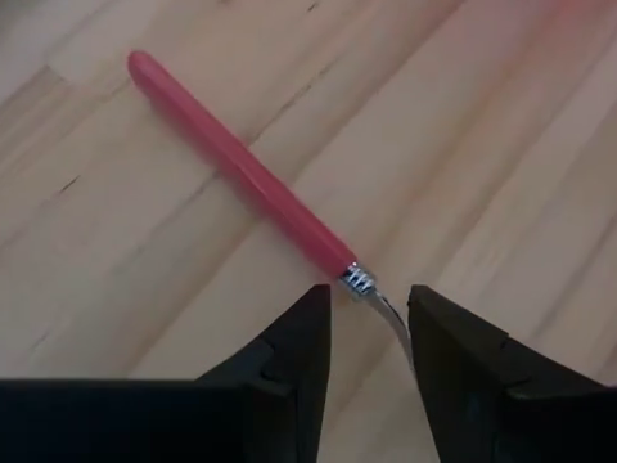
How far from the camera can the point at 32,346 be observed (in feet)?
0.41

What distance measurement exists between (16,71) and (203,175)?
74 millimetres

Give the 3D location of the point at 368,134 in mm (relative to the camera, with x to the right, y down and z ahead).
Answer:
(21, -34, 146)

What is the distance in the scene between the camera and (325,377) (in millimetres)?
102

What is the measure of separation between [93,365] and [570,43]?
0.672 feet

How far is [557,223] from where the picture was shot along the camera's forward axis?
140 millimetres

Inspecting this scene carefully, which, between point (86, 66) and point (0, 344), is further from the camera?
point (86, 66)

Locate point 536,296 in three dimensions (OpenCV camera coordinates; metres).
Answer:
(0.076, 0.022, 0.133)

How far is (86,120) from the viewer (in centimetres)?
14.4

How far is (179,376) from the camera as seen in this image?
4.94 inches

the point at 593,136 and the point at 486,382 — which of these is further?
the point at 593,136

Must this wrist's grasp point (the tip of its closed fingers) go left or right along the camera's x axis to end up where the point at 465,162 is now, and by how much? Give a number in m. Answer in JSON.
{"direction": "right", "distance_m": 0.038}

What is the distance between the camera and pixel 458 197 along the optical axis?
0.462ft

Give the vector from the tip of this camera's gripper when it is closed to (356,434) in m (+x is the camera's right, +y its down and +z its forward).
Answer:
(-0.004, 0.040, 0.014)

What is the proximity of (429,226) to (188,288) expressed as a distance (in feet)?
0.27

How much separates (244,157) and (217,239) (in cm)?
2.8

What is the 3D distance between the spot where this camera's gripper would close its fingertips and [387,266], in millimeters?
29

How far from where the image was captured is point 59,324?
12.8 centimetres

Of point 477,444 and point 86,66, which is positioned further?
point 86,66

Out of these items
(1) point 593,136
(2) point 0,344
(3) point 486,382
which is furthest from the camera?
(1) point 593,136

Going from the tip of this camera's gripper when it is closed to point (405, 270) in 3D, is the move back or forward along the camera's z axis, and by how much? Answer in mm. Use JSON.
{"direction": "forward", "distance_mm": 26}

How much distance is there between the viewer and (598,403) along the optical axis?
4.1cm

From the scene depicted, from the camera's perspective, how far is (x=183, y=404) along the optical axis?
0.117ft

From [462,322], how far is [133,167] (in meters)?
0.11

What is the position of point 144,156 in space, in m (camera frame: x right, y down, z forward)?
(-0.054, -0.025, 0.141)

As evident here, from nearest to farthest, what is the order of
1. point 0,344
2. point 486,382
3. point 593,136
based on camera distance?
point 486,382, point 0,344, point 593,136
